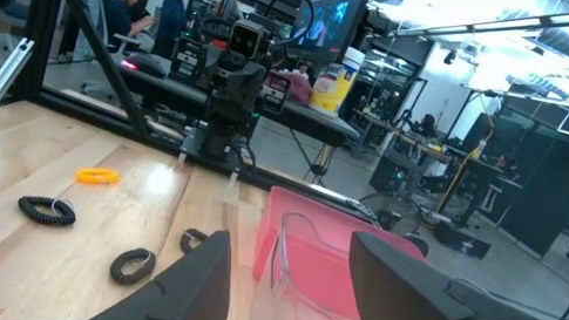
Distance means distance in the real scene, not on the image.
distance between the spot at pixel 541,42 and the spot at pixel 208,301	555.2 cm
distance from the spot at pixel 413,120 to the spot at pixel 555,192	188.8 cm
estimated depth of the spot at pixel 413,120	526.1 cm
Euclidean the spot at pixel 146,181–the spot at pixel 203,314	54.3 cm
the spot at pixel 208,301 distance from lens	7.1 cm
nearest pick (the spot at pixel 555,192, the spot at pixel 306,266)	the spot at pixel 306,266
